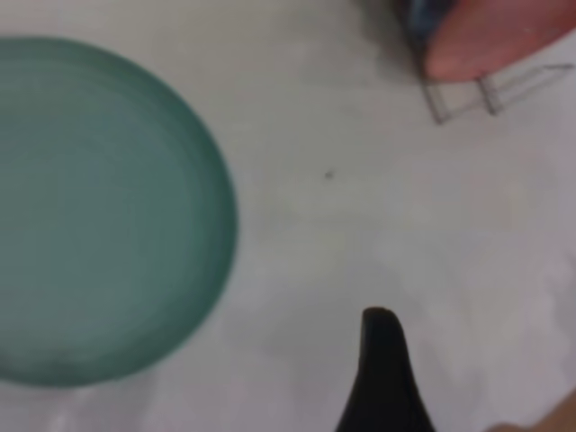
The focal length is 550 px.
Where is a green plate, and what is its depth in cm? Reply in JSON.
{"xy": [119, 211], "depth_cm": 34.3}
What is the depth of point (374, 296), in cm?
43.6
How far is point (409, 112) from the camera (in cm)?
50.5
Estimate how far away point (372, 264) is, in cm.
44.2
